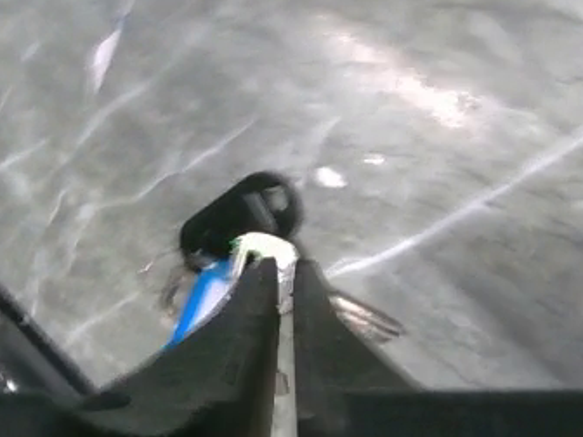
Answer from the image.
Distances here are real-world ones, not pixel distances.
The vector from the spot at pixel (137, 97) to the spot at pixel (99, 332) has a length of 9.2 cm.
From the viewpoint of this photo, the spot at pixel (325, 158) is 18.6 cm away.
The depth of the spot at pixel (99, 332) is 25.6 cm.
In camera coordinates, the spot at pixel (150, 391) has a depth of 7.9 cm.
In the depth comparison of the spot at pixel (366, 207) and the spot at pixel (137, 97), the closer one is the spot at pixel (366, 207).
